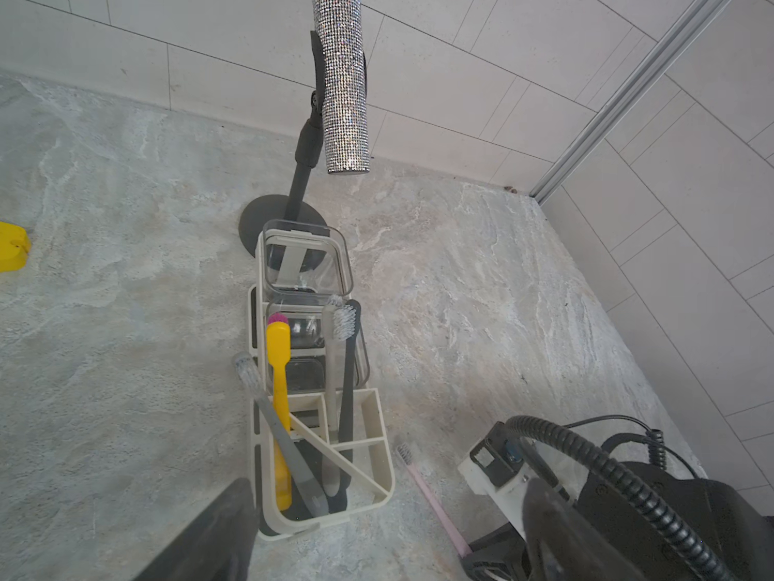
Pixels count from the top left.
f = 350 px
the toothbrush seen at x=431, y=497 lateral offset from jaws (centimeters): right: 4.2
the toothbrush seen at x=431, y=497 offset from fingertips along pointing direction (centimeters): 15.6
